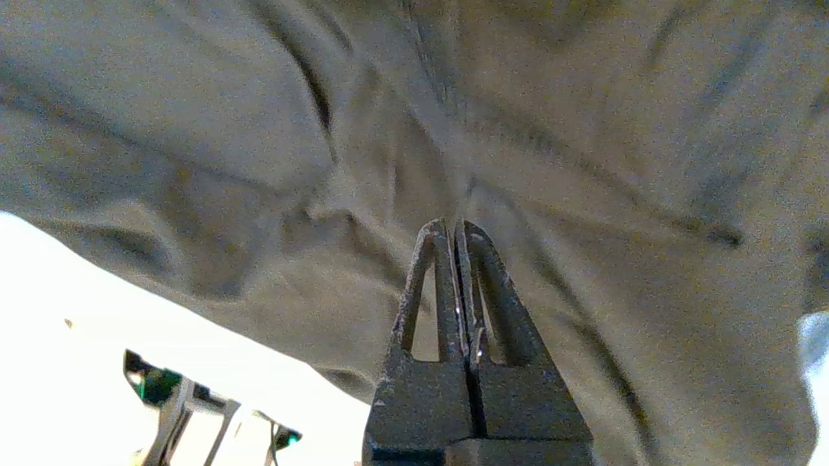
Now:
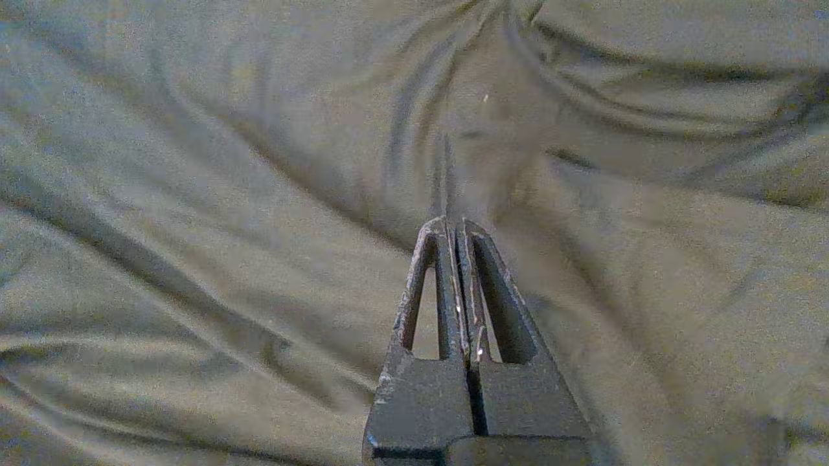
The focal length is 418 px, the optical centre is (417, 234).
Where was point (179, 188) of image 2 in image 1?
out of view
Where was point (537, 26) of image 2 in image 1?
out of view
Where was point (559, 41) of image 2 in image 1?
out of view
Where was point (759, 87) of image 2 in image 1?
out of view
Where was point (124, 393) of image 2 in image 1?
out of view
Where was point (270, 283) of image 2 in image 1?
out of view
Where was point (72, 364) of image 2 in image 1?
out of view
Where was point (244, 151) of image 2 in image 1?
out of view
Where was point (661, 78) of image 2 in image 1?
out of view
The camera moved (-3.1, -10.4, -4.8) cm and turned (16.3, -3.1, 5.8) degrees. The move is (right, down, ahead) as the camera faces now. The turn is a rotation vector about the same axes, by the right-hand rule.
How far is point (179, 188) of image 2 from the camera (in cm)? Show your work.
Match in image 1: out of view, so can't triangulate
Estimated depth ≈ 21.5 cm
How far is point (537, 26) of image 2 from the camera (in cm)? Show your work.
Match in image 1: out of view, so can't triangulate
Estimated depth ≈ 17.7 cm
